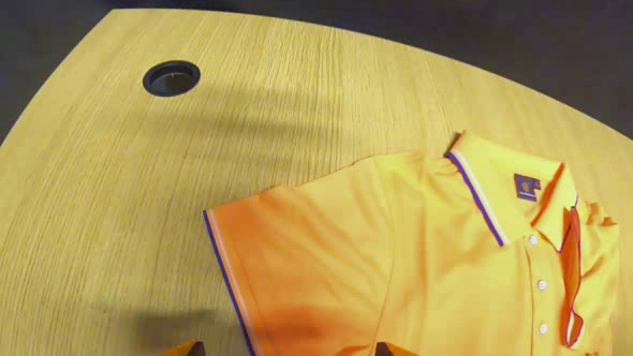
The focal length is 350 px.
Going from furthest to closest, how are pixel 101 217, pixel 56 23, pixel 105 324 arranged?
pixel 56 23
pixel 101 217
pixel 105 324

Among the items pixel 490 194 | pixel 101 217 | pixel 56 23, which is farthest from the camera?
pixel 56 23

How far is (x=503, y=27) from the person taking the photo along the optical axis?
1.077ft

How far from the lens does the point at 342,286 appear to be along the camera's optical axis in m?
0.219

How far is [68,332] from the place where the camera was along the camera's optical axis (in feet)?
0.526

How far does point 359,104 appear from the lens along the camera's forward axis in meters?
0.312

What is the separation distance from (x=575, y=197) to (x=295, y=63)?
0.337 metres

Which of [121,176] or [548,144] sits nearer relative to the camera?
[121,176]

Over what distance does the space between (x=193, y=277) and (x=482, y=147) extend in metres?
0.275

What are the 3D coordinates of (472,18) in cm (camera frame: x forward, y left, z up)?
(32.9, -18.2, 21.2)

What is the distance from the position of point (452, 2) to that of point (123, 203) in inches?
15.37

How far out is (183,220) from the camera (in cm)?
22.2

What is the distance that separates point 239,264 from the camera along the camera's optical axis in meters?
0.213

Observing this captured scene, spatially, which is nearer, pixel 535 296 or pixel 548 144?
pixel 535 296

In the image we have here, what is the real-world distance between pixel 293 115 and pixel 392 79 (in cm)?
12.5

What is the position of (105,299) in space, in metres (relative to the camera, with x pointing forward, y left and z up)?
(0.180, 0.137, -0.088)

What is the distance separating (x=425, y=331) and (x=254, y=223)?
0.477ft

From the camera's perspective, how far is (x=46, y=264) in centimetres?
18.0

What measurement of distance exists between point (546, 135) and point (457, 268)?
26.5 centimetres

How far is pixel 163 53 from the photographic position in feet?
1.009

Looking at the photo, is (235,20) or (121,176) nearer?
(121,176)

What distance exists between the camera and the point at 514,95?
384 mm

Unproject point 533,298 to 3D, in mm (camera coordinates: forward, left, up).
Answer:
(232, -188, -110)
